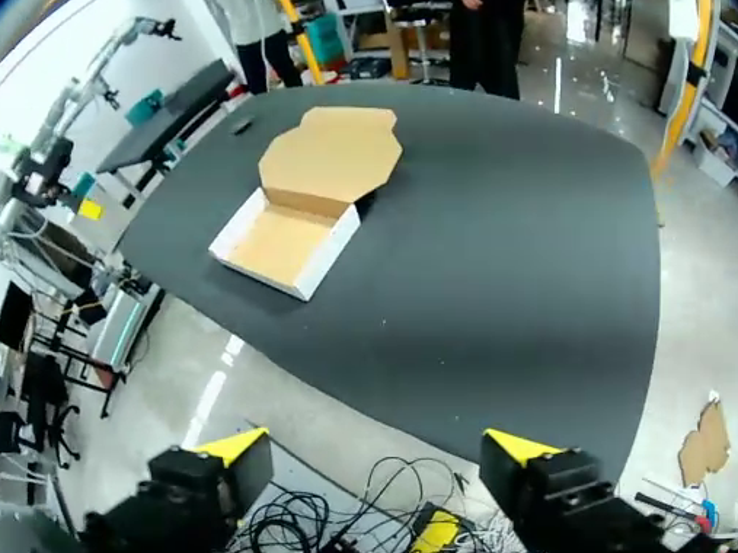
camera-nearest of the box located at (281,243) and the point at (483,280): The point at (483,280)
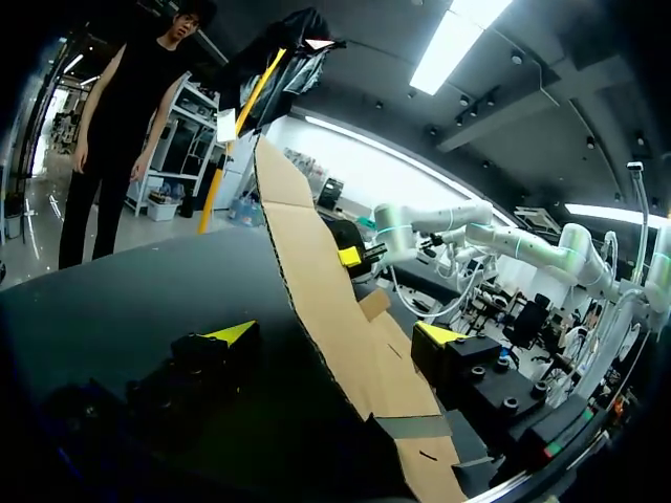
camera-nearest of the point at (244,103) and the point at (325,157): The point at (244,103)
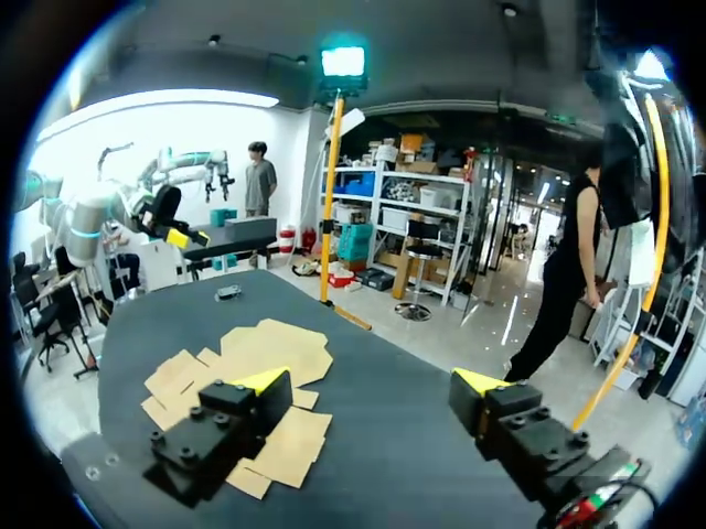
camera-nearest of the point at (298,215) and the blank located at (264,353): The blank located at (264,353)
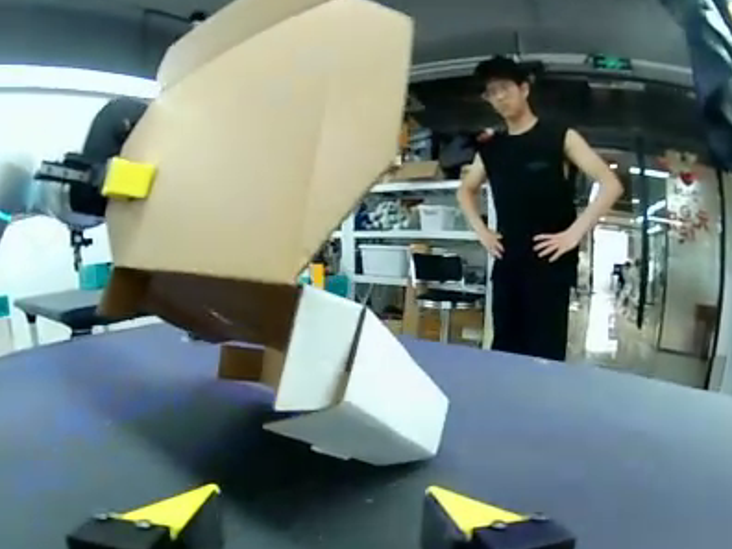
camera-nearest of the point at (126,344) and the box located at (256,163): The box located at (256,163)
